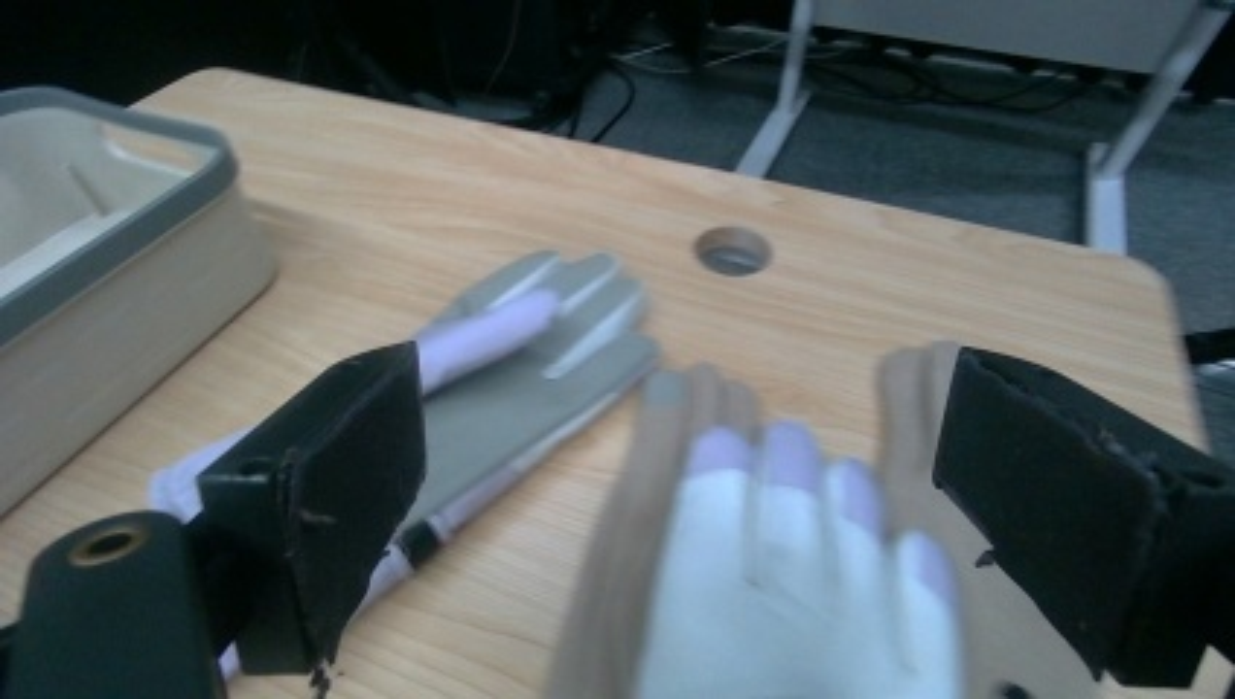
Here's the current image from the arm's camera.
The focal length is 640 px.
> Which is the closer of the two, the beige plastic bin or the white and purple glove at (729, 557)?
The white and purple glove, it seems.
